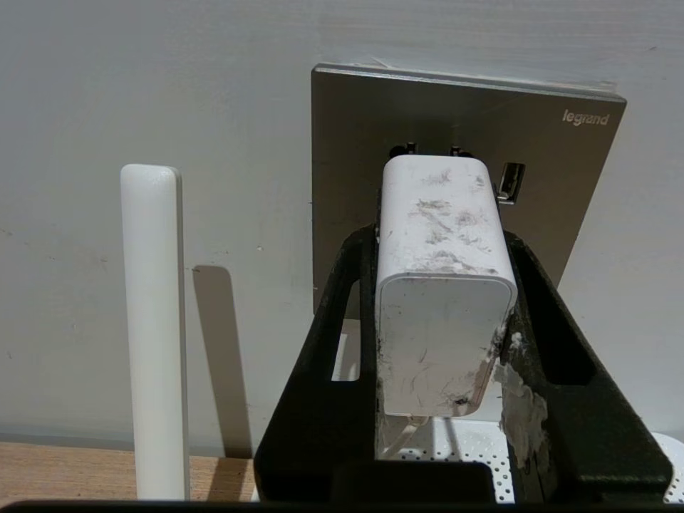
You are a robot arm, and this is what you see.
Question: If the adapter were turned to face the grey wall socket, would it be facing to the left or right in the photo?
Answer: right

Question: Would the router antenna be cut away before the middle if you cropped the photo bit by bit from its right side?
Answer: no

Question: If this image were shown on a transparent display and viewed from its front, is the grey wall socket to the right or left of the router antenna?
Answer: right

